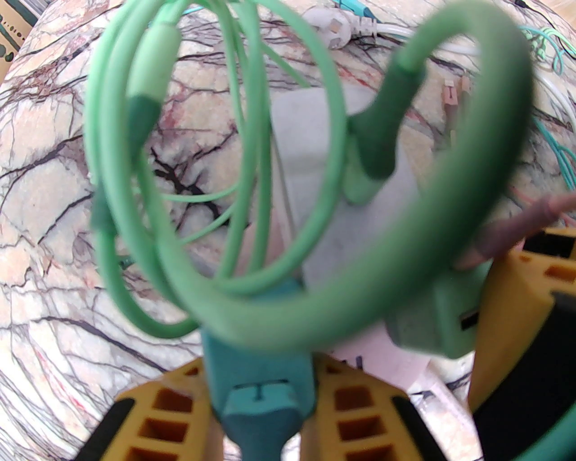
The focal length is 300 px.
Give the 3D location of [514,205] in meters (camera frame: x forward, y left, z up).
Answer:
(0.133, -0.155, 0.010)

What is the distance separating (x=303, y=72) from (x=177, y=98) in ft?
0.275

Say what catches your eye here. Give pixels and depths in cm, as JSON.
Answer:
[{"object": "teal plug", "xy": [256, 387], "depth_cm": 6.1}]

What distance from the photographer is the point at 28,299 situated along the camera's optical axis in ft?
0.597

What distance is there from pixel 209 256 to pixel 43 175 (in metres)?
0.168

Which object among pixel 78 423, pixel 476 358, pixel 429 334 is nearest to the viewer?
pixel 476 358

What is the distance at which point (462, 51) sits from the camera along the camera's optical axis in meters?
0.153

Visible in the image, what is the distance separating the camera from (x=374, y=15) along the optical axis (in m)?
0.169

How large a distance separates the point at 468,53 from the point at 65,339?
14.41 inches

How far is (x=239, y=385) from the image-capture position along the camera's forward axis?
61 mm

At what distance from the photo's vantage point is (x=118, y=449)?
0.133 ft

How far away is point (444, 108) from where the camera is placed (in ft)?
0.492

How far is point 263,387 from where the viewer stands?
61mm

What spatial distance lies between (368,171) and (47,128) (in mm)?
270

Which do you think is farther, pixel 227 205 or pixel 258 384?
pixel 227 205

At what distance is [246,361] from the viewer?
0.206ft

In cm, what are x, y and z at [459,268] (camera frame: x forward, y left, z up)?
(6.7, -5.3, -1.3)
